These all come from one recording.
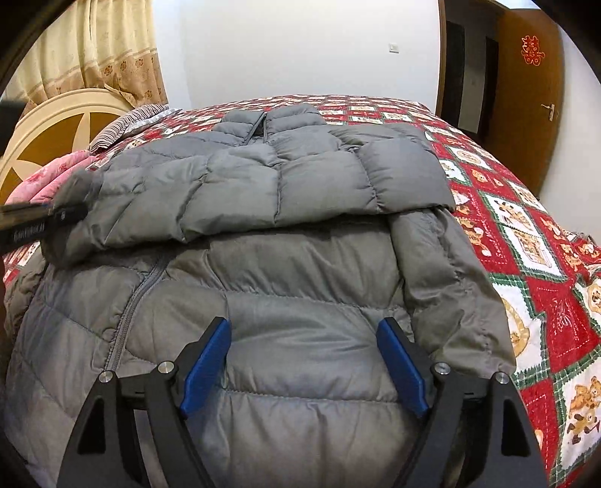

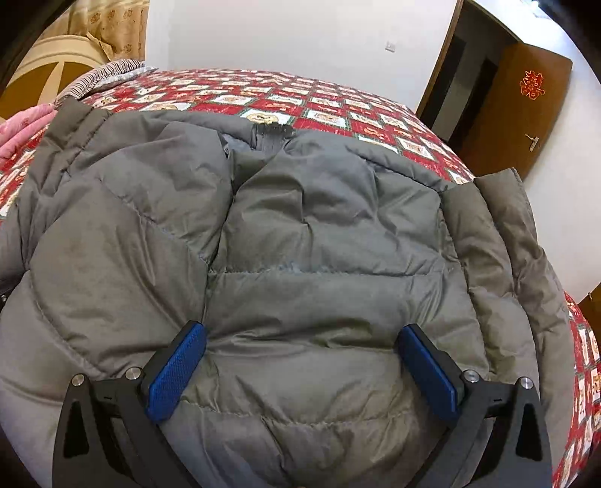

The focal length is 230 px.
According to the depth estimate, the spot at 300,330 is 9 centimetres from the camera.
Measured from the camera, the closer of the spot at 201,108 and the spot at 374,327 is the spot at 374,327.
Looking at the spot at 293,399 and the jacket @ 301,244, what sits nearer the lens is the spot at 293,399.
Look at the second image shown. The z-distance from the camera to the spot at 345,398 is 8 centimetres.
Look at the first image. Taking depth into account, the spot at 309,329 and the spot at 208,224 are 9 centimetres apart.
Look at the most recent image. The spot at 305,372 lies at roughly 8 centimetres from the camera.
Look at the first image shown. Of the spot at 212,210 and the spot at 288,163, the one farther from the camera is the spot at 288,163.
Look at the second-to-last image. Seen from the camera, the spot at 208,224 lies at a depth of 13 centimetres.
